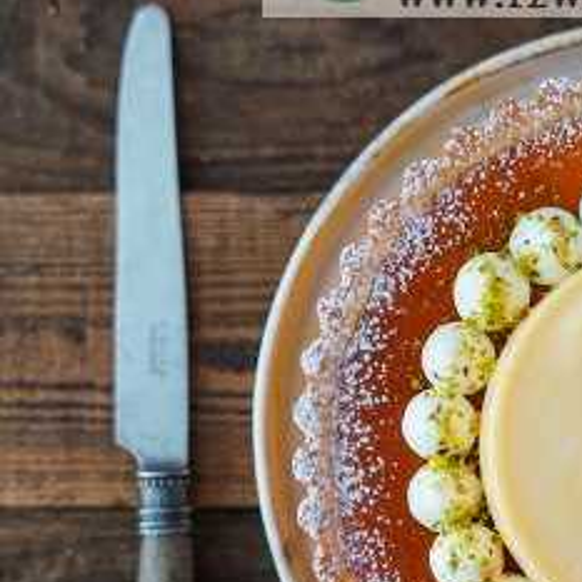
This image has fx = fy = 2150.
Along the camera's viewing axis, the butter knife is 590 millimetres out.
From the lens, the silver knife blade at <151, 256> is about 599 millimetres away.
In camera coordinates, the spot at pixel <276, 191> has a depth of 608 millimetres.
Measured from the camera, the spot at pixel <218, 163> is 610 millimetres away.
